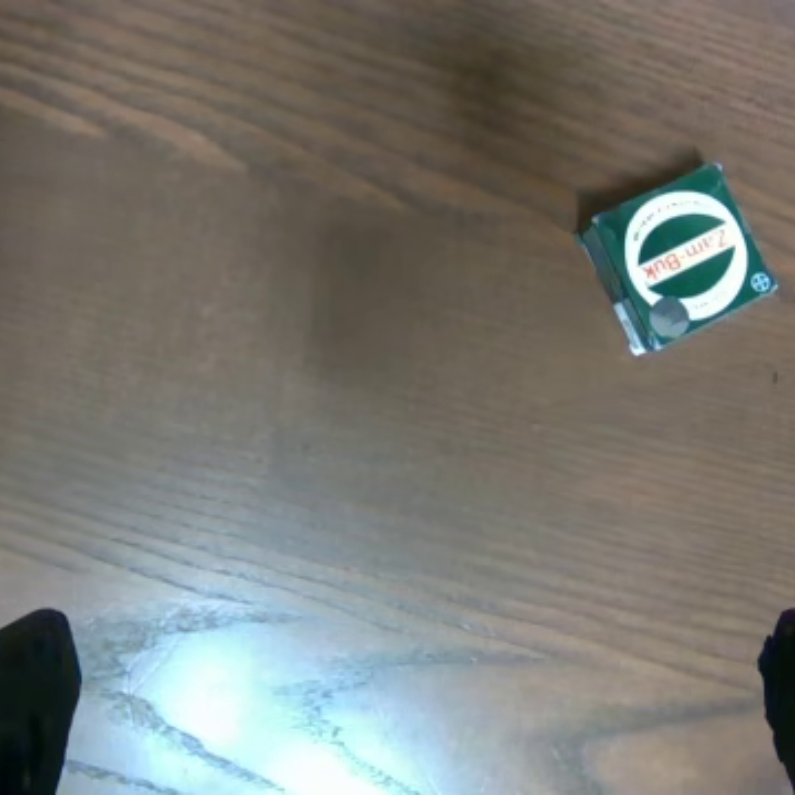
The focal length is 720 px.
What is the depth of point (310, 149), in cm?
31.5
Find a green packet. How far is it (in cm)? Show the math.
Location: (670, 246)
Opposite edges: (608, 292), (744, 224)
Apparent size = √((744 - 608)² + (292 - 224)²) = 152 px
Real size ≈ 6.5 cm
Depth = focal length × real size / apparent size = 720 × 6.5 / 152 = 30.8 cm
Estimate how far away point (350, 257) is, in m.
0.31
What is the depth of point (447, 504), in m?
0.31
